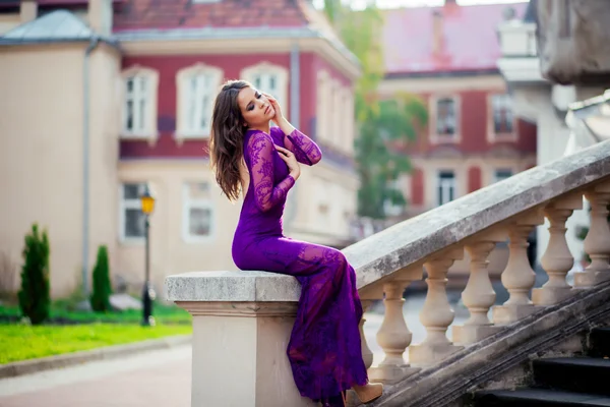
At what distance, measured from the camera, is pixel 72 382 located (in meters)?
11.4

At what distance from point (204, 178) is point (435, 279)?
28.7 meters

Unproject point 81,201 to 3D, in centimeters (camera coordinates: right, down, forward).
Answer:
(-705, -5, 3372)

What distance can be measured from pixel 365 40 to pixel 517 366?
39705 millimetres

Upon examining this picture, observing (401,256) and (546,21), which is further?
(546,21)

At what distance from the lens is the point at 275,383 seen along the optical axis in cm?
485

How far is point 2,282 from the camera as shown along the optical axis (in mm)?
34156

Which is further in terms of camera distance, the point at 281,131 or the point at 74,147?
the point at 74,147

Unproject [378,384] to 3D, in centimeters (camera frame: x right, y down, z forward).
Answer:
(35, 87, 512)

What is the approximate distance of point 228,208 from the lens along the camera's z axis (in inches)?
1318

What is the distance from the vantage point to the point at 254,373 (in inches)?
187

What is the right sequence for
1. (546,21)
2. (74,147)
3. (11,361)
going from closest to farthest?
1. (546,21)
2. (11,361)
3. (74,147)

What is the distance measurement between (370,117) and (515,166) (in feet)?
25.6

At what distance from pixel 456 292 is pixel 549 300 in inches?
811

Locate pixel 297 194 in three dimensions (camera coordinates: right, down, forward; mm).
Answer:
(-238, -269, 33281)

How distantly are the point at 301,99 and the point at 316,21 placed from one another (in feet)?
11.4

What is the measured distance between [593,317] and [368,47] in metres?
39.6

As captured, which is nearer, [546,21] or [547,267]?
[547,267]

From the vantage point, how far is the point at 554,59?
24.6ft

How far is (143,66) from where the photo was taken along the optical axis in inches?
1377

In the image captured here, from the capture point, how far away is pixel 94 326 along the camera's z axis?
66.6 feet

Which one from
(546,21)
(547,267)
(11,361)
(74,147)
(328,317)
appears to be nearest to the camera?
(328,317)

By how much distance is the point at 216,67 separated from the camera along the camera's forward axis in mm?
34375
